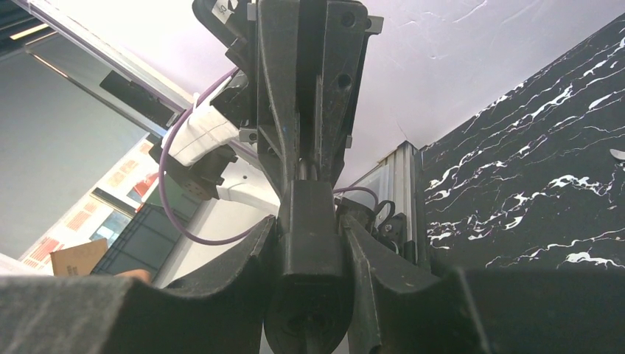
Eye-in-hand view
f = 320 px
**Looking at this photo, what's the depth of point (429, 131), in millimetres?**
736 mm

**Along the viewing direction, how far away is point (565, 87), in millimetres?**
475 mm

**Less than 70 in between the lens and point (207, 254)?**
nope

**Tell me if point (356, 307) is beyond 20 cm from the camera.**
nope

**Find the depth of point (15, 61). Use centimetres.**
265 cm

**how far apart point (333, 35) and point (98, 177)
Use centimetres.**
311 cm

